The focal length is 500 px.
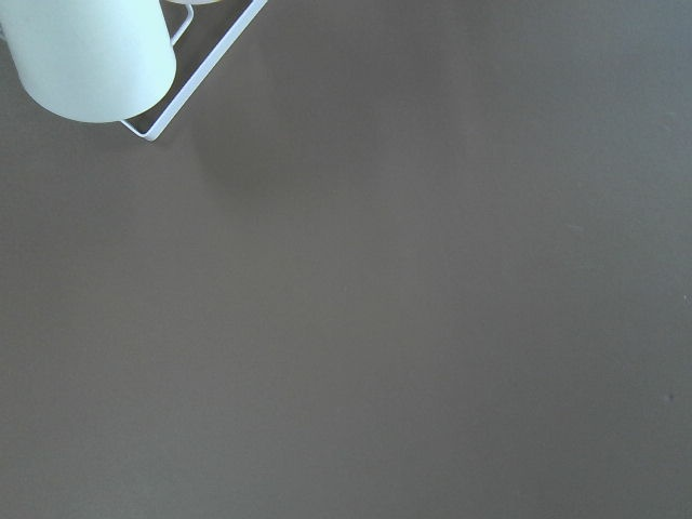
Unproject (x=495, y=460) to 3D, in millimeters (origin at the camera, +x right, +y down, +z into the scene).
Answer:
(102, 135, 344)

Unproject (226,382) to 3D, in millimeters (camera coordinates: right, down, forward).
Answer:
(-82, 81, 342)

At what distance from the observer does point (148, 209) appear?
33.8 centimetres

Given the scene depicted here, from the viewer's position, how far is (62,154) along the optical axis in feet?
1.106

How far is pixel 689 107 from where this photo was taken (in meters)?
0.337

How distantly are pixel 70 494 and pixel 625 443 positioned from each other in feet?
1.255

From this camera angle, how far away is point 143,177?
338mm

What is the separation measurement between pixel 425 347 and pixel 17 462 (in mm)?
290

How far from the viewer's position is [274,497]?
1.129ft

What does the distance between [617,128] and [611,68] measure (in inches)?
1.57

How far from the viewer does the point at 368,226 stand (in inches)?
13.36

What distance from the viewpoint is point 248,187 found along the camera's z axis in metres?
0.338

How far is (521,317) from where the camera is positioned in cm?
34.2

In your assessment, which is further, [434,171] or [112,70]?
[434,171]

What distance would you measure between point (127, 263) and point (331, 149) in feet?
0.517

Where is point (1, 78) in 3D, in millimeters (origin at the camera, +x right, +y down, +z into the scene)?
(-231, -124, 335)

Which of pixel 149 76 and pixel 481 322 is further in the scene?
pixel 481 322

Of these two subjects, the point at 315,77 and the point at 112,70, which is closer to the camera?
the point at 112,70

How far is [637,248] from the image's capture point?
0.340 m

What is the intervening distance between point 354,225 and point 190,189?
0.368 feet

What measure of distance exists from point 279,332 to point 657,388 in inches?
10.30
